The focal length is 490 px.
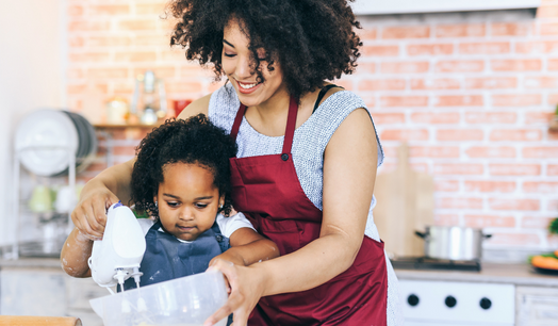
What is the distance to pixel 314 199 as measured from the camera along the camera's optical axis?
1.18 metres

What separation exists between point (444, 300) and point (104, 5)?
2413 mm

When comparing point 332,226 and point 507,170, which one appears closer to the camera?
point 332,226

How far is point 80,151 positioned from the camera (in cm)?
255

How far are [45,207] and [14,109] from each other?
513 millimetres

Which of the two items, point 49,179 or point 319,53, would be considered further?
point 49,179

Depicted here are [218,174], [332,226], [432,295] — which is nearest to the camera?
[332,226]

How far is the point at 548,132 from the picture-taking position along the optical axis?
244 cm

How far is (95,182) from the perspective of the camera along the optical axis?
113 centimetres

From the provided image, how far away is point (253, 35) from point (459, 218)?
185 cm

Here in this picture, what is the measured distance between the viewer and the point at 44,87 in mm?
2743

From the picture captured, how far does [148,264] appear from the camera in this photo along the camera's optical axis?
1.26 m

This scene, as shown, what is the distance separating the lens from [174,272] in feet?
4.18

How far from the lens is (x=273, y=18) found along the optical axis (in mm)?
1056

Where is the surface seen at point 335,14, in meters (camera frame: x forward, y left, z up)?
(1.17, -0.14, 0.36)

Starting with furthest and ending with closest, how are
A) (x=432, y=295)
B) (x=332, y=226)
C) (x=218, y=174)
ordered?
(x=432, y=295) → (x=218, y=174) → (x=332, y=226)

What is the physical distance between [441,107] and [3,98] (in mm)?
2180

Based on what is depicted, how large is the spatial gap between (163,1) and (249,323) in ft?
6.93

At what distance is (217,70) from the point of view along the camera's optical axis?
135 cm

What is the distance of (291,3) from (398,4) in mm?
1339

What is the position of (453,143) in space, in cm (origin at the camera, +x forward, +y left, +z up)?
(253, -91, 10)

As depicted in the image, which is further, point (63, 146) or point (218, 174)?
point (63, 146)

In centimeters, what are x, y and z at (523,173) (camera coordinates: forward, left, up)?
(246, -124, -5)
